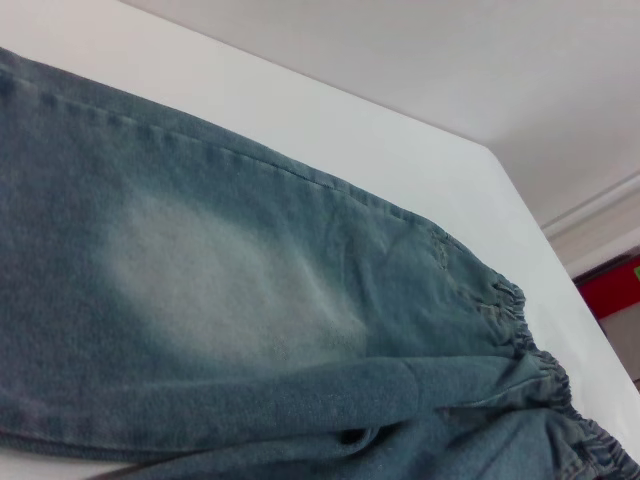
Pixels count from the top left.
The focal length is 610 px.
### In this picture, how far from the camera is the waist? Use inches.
about 19.6 in

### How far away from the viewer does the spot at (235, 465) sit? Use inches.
about 9.7 in

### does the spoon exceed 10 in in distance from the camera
not found

